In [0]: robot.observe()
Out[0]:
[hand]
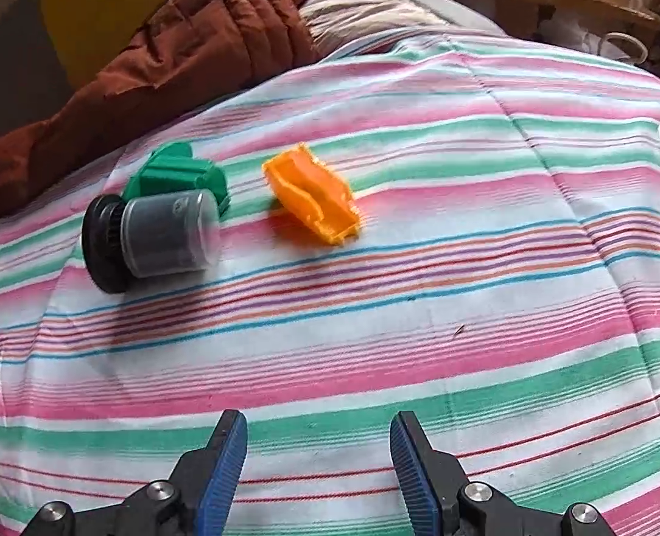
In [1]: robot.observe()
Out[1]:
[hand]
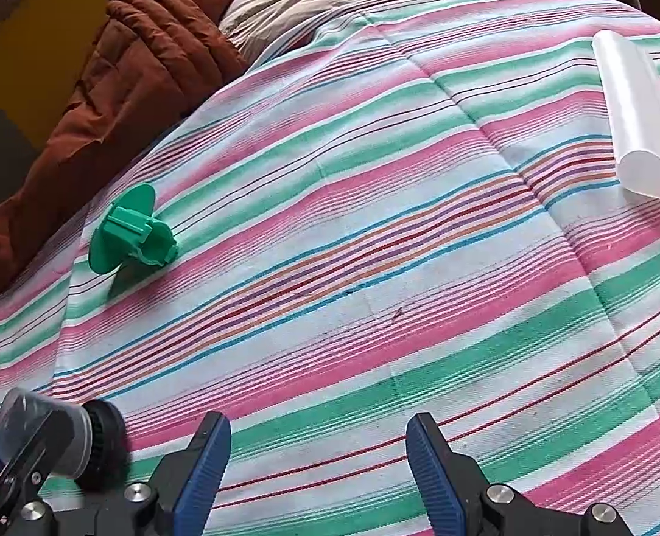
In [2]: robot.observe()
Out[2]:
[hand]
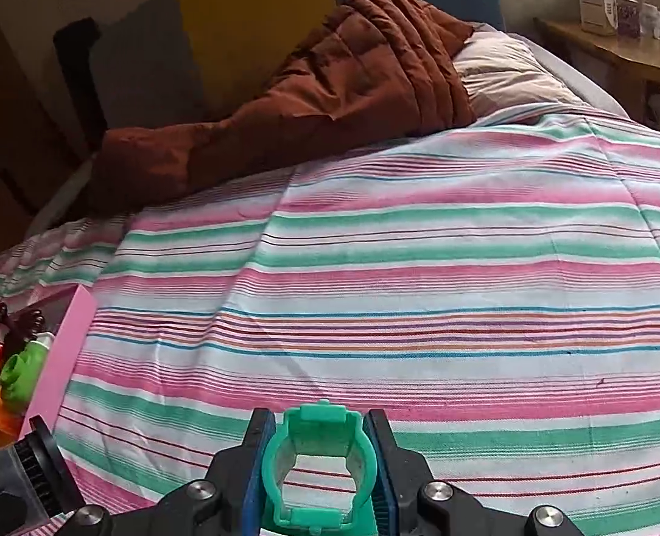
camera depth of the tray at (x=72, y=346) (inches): 10
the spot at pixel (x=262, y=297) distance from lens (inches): 10
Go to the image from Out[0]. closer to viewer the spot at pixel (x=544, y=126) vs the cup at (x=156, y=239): cup at (x=156, y=239)
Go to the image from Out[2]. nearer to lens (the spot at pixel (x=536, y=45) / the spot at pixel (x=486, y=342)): spot at pixel (x=486, y=342)
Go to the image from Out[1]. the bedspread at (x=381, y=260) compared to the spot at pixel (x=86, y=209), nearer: bedspread at (x=381, y=260)
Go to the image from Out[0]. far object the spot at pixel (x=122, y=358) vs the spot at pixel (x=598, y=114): spot at pixel (x=598, y=114)
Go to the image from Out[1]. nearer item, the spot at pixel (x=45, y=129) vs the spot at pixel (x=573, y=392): spot at pixel (x=573, y=392)
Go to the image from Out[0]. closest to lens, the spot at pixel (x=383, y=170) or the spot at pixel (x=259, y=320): spot at pixel (x=259, y=320)
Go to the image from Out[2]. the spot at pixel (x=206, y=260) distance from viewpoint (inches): 12
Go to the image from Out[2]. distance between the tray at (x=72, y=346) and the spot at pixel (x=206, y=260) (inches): 6
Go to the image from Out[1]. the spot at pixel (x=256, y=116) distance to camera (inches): 11
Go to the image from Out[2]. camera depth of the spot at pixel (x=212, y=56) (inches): 32
